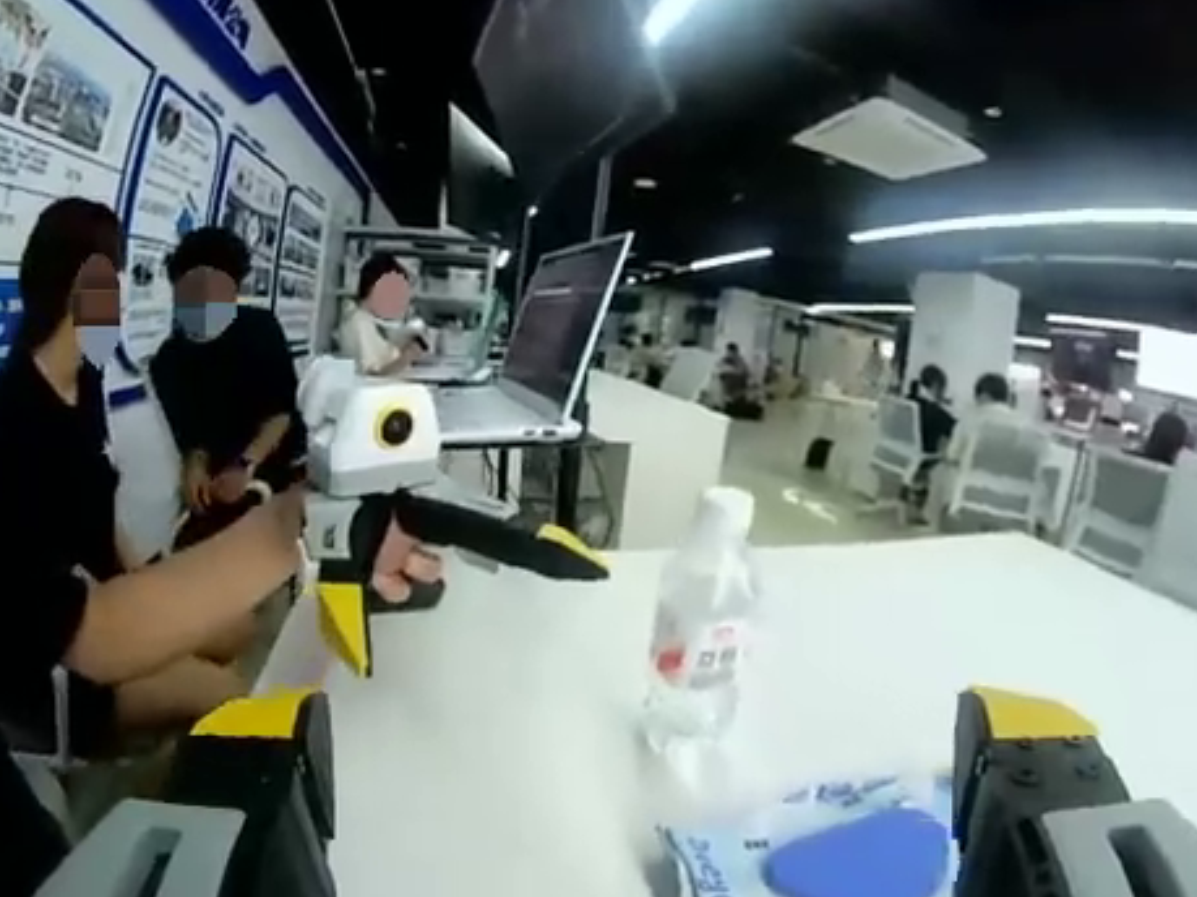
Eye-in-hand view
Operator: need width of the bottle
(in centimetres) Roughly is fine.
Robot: 6 cm
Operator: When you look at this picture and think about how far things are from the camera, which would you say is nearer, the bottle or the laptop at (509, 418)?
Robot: The bottle
